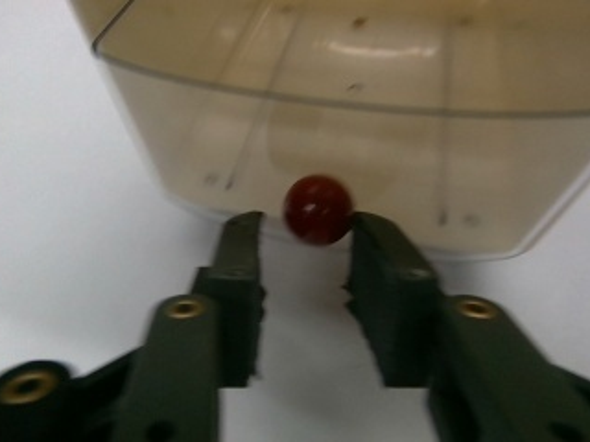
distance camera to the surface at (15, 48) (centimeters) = 24.8
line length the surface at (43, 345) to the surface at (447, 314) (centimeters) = 13.8
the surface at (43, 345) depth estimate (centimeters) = 13.9
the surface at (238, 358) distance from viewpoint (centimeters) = 7.5
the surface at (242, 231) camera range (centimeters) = 9.2
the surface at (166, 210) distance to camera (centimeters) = 17.1
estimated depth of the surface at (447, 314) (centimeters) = 7.0
